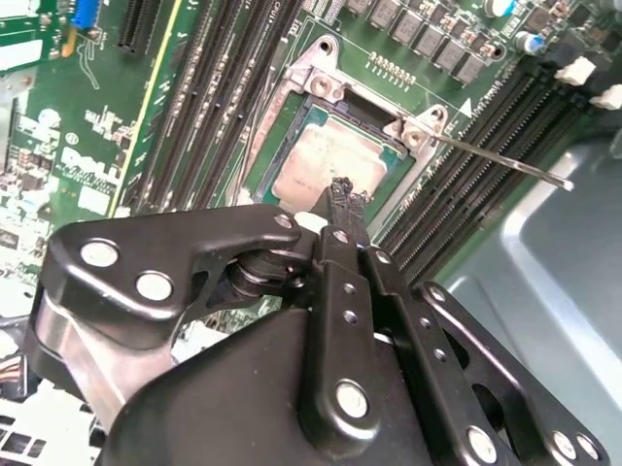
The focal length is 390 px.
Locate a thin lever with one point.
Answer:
(506, 164)

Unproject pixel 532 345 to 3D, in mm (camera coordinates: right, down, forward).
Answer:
(89, 46, 153)

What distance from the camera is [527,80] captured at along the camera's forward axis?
0.155 m

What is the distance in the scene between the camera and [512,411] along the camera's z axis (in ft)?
0.312

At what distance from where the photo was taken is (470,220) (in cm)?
19.3

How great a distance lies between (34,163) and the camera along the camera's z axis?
0.580ft

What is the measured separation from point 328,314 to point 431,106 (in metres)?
0.119

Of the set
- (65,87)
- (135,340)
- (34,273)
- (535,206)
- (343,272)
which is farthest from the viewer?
(34,273)

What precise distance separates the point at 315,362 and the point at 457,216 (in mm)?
146

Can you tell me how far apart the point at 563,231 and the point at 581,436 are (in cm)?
10.2

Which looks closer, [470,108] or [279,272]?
[279,272]

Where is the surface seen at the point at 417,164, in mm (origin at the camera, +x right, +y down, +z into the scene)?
(50, -30, 178)

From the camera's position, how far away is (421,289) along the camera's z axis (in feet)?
0.401

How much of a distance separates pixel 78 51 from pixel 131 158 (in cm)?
5.2

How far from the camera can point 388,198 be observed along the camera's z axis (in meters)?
0.188

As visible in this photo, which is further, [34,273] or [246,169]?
[34,273]

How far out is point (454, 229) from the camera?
0.196m

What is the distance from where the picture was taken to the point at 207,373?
0.063 metres
